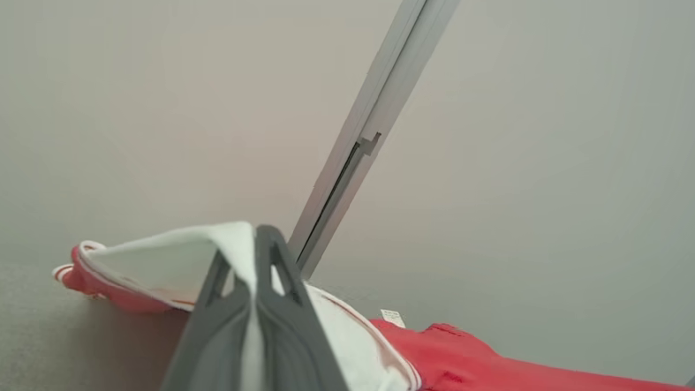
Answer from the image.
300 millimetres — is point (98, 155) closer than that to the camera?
No.
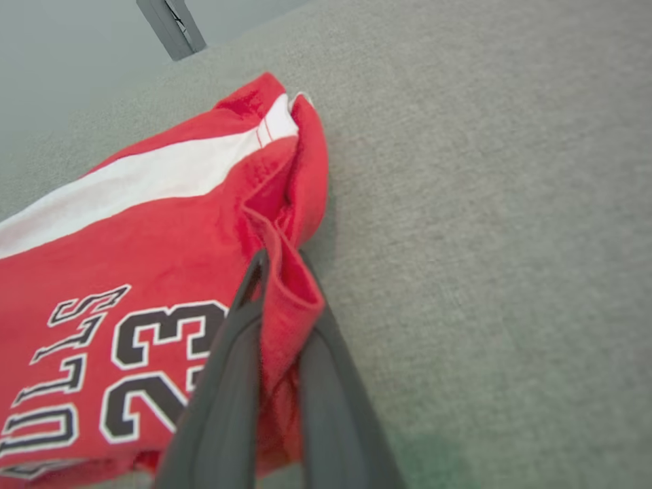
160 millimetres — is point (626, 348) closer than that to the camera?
Yes.
